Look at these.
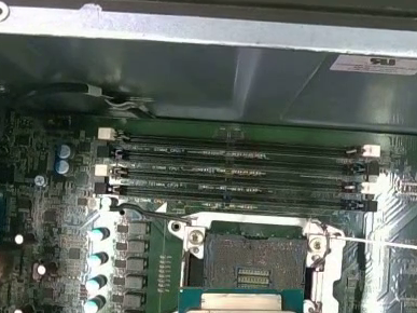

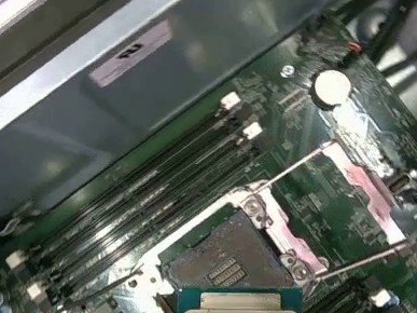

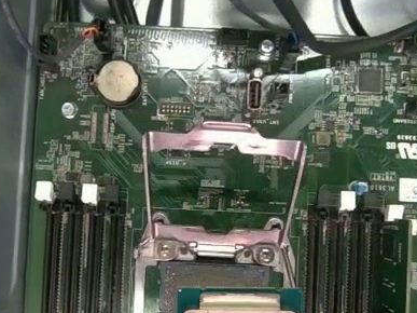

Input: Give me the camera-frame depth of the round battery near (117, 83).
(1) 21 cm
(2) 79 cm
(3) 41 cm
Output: 1
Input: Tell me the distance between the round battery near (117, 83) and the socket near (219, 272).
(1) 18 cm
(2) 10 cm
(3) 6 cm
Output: 2
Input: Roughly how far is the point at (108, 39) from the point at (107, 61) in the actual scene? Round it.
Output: 1 cm.
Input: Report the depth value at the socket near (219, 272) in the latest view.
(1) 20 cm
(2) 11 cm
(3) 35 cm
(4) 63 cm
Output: 1
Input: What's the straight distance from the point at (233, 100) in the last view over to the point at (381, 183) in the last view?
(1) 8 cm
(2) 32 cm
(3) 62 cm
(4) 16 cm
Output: 1
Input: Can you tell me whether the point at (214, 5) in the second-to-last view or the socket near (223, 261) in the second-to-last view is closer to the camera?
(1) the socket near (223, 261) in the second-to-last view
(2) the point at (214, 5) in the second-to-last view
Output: 2
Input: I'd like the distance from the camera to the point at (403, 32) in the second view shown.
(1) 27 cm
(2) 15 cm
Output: 1
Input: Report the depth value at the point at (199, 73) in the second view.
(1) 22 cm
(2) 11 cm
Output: 1
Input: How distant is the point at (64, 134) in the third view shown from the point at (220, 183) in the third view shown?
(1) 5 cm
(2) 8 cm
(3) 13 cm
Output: 2
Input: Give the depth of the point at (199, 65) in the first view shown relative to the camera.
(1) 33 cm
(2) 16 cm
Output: 2
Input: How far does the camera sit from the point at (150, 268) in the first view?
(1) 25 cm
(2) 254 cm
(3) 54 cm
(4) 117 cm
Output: 1
